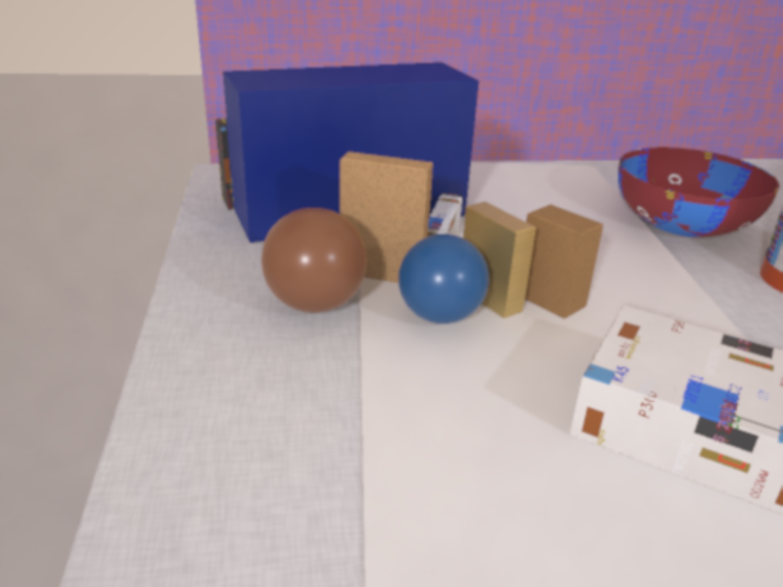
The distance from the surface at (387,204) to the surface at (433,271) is 2.9 inches.
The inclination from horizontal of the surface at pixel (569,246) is 89 deg.
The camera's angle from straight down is 60 deg.
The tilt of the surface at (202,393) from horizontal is 0 deg.
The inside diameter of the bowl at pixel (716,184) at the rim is 4.8 inches.
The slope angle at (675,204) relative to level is 82 deg.
